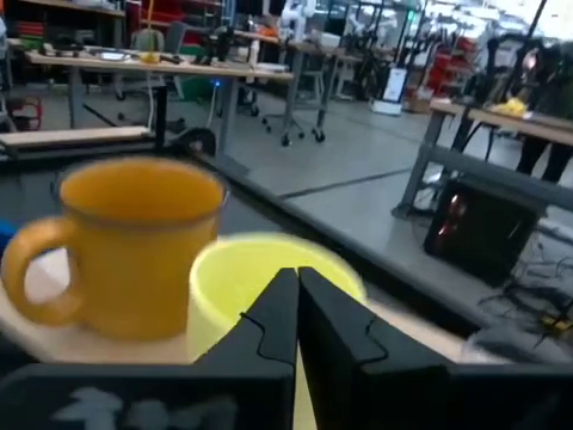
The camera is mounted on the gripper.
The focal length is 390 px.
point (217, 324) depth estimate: 15.8cm
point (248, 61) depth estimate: 285.4cm
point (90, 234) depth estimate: 20.5cm
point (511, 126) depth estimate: 211.5cm
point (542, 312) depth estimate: 207.6cm
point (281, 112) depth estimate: 433.6cm
